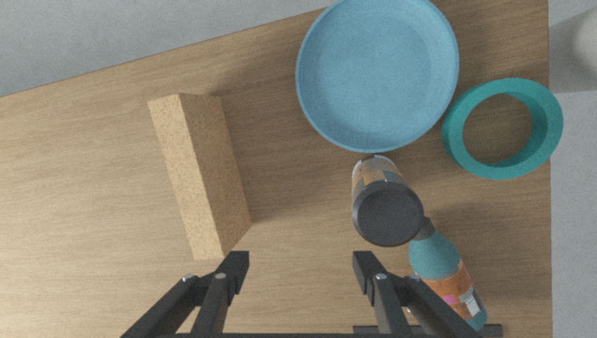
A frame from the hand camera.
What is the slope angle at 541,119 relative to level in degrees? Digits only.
90
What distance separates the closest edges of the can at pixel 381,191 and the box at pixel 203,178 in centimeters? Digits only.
15
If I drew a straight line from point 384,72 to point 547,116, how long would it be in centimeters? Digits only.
16
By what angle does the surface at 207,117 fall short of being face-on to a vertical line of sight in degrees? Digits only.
90
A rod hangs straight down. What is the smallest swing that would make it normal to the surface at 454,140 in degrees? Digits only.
0
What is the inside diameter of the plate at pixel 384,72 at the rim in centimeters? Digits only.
16
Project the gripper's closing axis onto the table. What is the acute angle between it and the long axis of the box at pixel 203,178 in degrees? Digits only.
78
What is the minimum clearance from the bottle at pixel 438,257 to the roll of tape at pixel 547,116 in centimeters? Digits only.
6
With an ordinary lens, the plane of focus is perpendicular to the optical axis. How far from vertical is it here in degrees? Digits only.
73
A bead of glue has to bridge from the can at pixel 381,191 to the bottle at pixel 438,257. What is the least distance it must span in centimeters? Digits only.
4
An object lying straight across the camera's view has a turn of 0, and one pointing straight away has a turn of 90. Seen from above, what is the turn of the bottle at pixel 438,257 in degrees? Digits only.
62
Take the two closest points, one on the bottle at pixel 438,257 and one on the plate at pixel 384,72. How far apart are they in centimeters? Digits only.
9
